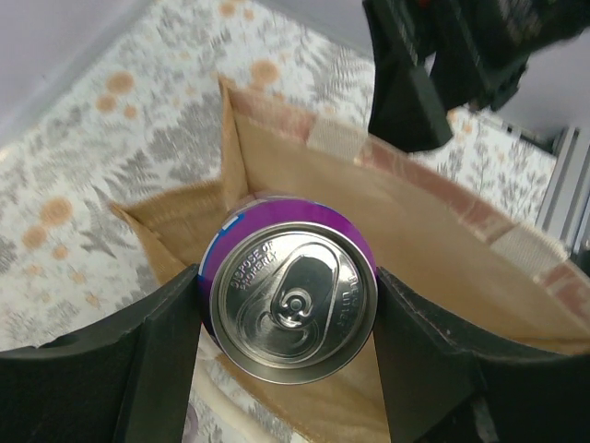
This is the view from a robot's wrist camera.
<question>Please give distance of the beverage located at (293, 299) from the spot at (213, 144). In cm, please.</question>
<answer>45.1 cm</answer>
<question>Tell me how far into the scene the beverage located at (293, 299) sits, measured from the camera. In cm, please.</question>
<answer>11.2 cm</answer>
<question>What's the straight distance from the spot at (310, 358) over to the spot at (150, 101)? In cm, please.</question>
<answer>52.7 cm</answer>
<question>I want to know how far the spot at (310, 358) is from the camera. In cm, please.</question>
<answer>11.4 cm</answer>
<question>Is it the case that the spot at (159, 144) lies farther from the camera than the spot at (329, 15)? Return a boolean.</question>
<answer>false</answer>
